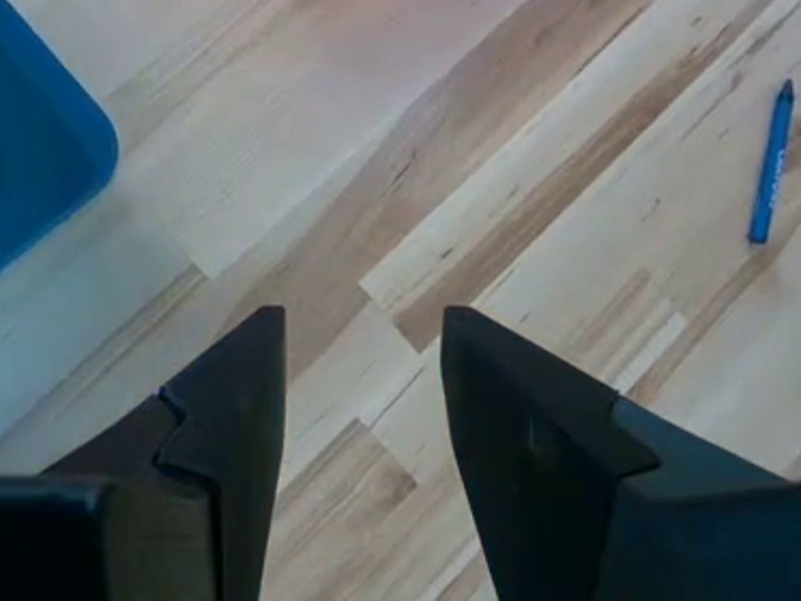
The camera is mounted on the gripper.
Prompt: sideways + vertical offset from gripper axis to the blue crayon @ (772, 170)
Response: right by 9.0 in, then down by 1.7 in

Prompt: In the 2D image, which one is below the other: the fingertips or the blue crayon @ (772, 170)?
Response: the fingertips

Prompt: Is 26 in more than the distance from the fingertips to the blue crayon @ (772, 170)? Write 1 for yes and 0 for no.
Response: 1

